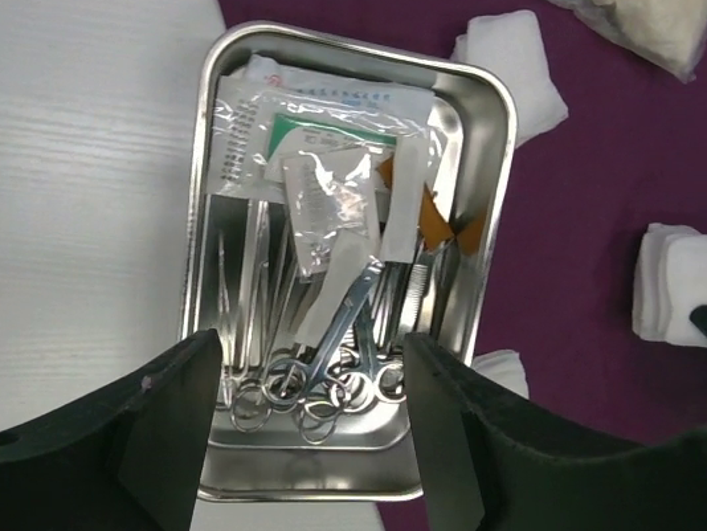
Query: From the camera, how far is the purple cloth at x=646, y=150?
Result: 33.6 cm
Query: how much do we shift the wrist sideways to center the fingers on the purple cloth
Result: 21.3 cm to the right
